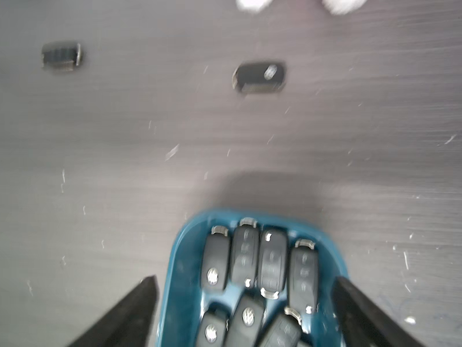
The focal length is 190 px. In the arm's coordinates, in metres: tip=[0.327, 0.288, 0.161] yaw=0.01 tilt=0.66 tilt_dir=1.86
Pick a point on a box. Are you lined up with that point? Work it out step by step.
Box: pixel (183, 270)
Going straight down, the gripper lands at: (275, 243)
Error right in the picture ≈ -0.091 m
Error up in the picture ≈ -0.023 m
Picture right, in the arm's axes = (cos(yaw), sin(yaw)) = (cos(0.01), sin(0.01)) = (1.000, 0.010)
Picture up, in the arm's axes = (-sin(yaw), cos(yaw)) = (-0.010, 1.000)
Move = error right * picture right + error up * picture up = -0.091 * (1.000, 0.010) + (-0.023) * (-0.010, 1.000) = (-0.091, -0.024) m
Goal = tip + move = (0.327, 0.288) + (-0.091, -0.024) = (0.236, 0.264) m
Distance to move = sqrt((-0.091)^2 + (-0.024)^2) = 0.094 m
Lined up (within 0.02 m)? 0.094 >= 0.02, so no
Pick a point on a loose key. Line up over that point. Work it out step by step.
Loose key: pixel (259, 76)
Going straight down, the gripper lands at: (275, 243)
Error right in the picture ≈ -0.018 m
Error up in the picture ≈ 0.193 m
Picture right, in the arm's axes = (cos(yaw), sin(yaw)) = (cos(0.01), sin(0.01)) = (1.000, 0.010)
Picture up, in the arm's axes = (-sin(yaw), cos(yaw)) = (-0.010, 1.000)
Move = error right * picture right + error up * picture up = -0.018 * (1.000, 0.010) + 0.193 * (-0.010, 1.000) = (-0.020, 0.193) m
Goal = tip + move = (0.327, 0.288) + (-0.020, 0.193) = (0.307, 0.481) m
Distance to move = sqrt((-0.020)^2 + 0.193^2) = 0.194 m
Lined up already (within 0.02 m)? 0.194 >= 0.02, so no
